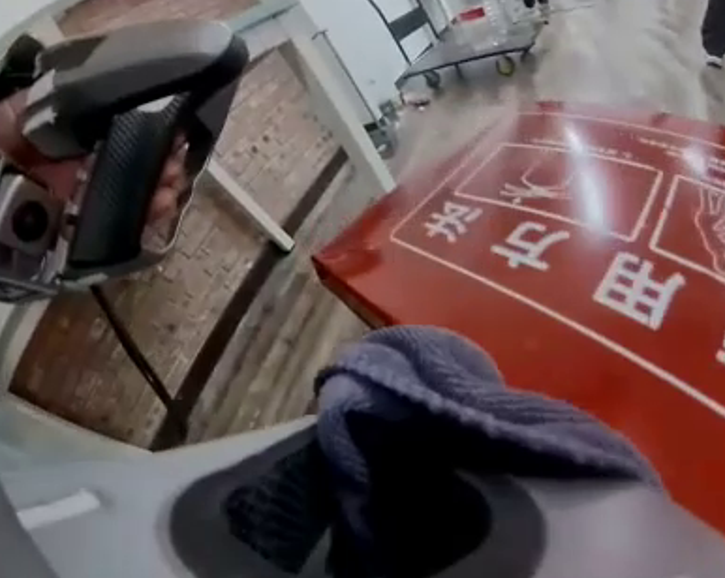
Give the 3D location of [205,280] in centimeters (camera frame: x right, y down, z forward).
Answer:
(-66.0, -3.3, 110.6)

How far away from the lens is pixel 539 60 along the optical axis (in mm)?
1248

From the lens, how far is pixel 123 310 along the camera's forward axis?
0.865 metres

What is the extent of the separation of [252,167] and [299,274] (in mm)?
571

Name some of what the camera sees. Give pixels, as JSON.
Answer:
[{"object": "bunched cloth", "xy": [419, 402]}, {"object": "red box", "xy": [701, 308]}, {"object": "trolley", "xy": [466, 8]}]

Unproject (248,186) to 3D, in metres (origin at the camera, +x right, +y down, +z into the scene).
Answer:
(-0.532, -0.477, 1.228)

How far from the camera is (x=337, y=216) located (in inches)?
52.10

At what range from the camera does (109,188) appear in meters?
0.100

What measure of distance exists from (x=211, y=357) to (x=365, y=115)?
62.75 inches

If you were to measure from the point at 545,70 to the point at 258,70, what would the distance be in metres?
1.547

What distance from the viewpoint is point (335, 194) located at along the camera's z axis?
4.813ft

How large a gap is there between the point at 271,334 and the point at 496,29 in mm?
2027

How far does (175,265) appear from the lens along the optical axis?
3.299ft

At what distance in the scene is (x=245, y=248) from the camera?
1.236 meters

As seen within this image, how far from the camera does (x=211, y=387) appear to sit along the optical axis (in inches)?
42.62

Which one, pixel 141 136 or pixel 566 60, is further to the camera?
pixel 566 60

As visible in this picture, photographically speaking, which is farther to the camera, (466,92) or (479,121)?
(466,92)

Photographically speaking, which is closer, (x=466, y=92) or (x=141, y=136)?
(x=141, y=136)
